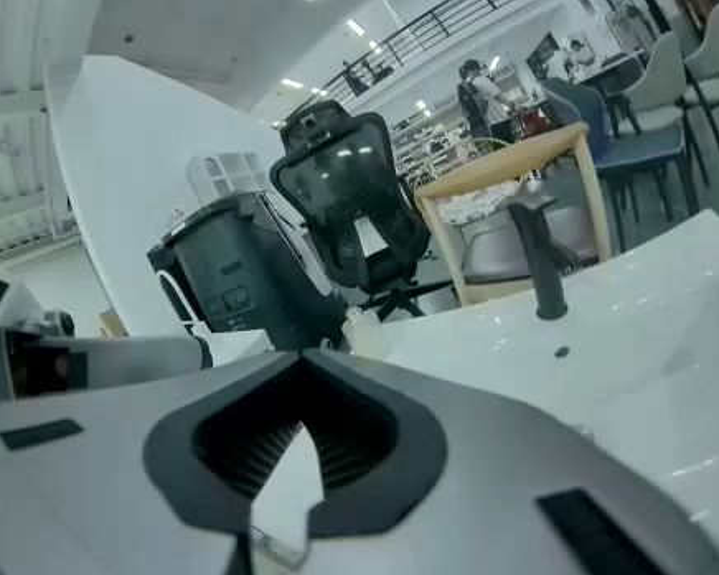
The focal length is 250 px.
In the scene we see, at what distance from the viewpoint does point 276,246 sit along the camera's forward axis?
123.6cm

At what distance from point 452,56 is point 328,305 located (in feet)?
18.028

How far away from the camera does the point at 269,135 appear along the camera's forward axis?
10.809 ft

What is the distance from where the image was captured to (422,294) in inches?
55.42

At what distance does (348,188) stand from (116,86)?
2.920 metres

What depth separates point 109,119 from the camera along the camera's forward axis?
1.199 m

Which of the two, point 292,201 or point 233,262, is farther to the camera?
point 233,262

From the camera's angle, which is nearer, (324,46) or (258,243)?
(258,243)

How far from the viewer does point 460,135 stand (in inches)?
170.20

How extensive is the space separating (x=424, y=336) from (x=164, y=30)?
5919 mm

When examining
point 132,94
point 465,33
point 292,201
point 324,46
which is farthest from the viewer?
point 324,46

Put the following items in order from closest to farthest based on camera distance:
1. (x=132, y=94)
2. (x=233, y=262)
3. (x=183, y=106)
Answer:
(x=233, y=262)
(x=132, y=94)
(x=183, y=106)

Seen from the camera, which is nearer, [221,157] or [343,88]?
[221,157]

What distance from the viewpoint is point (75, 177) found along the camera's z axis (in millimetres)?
769

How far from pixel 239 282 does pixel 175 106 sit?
2.731 m

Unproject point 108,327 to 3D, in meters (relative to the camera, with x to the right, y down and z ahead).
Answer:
(-2.125, 0.485, 1.532)

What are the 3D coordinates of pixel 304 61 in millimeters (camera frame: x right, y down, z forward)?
(-1036, -5079, 4081)

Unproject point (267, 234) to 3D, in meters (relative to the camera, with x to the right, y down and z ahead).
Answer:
(-0.468, -0.264, 1.199)

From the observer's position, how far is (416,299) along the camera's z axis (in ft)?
5.122

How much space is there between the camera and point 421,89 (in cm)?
417.5

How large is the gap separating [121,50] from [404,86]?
226.83 inches

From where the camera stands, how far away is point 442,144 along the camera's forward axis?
4.432m

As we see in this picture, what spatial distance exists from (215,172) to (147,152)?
0.728 metres
